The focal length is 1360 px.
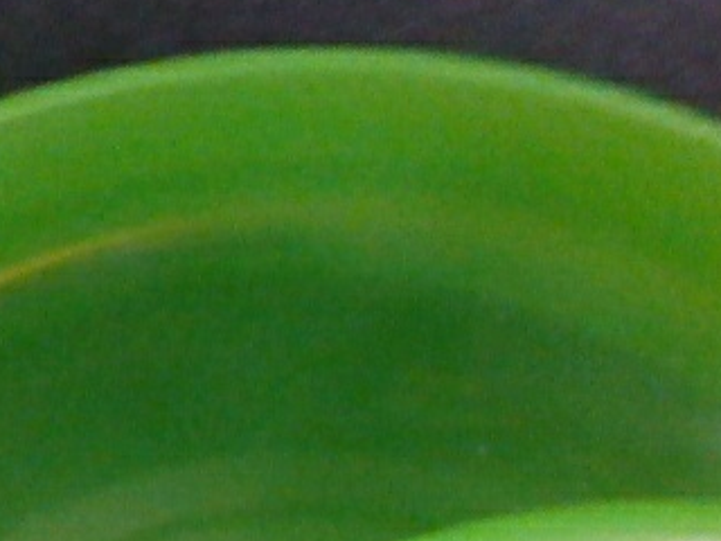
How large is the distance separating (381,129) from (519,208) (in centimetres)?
1.6

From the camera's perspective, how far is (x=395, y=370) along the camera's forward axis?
0.450 feet

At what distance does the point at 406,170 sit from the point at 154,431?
0.04m

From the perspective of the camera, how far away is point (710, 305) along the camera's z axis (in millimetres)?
133

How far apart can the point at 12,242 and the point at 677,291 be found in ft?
0.21

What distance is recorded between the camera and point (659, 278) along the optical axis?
13.3 cm

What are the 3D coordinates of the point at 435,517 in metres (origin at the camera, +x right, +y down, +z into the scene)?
(0.008, 0.025, 0.138)

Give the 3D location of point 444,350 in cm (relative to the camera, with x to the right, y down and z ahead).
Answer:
(0.8, 0.8, 13.7)

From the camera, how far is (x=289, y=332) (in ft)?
0.45

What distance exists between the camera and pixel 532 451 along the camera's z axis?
0.14 m

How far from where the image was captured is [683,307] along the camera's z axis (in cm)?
13.4

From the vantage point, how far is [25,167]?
0.403ft

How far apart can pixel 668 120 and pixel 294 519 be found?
2.07 inches

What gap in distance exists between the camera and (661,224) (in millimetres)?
130

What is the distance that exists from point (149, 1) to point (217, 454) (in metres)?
0.05

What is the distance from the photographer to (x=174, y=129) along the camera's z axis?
0.406 ft

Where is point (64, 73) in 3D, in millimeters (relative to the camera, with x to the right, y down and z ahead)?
(-30, -20, 141)

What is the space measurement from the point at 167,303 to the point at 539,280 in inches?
1.43
